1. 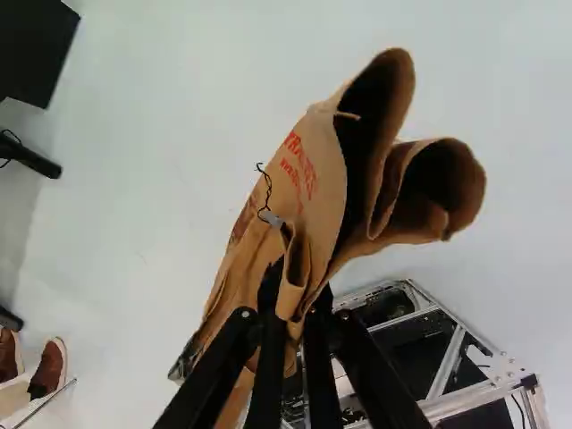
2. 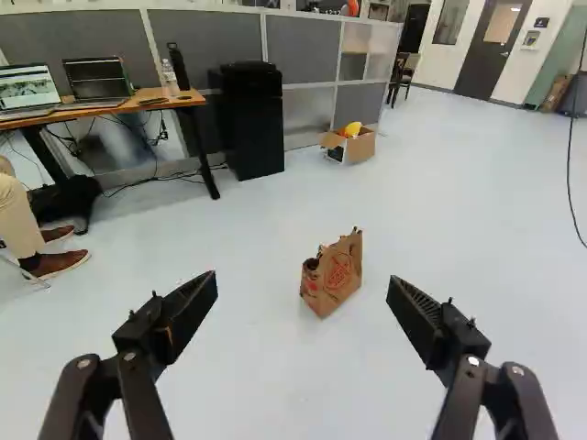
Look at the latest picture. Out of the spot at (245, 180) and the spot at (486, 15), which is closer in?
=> The spot at (245, 180).
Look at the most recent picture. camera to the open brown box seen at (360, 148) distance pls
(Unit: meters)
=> ~2.235 metres.
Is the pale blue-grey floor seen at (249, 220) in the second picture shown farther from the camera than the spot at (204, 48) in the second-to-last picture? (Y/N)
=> Y.
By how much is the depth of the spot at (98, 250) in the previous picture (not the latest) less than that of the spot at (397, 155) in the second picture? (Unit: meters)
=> 1.545 metres.
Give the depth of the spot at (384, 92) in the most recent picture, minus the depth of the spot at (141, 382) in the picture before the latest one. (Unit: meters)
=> 1.746 metres.
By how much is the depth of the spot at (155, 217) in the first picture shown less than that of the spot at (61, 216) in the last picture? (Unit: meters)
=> 0.548 metres.
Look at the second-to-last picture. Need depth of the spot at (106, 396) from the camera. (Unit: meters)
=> ~1.041 metres.
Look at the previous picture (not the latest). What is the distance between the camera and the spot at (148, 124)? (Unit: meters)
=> ~0.908 metres.
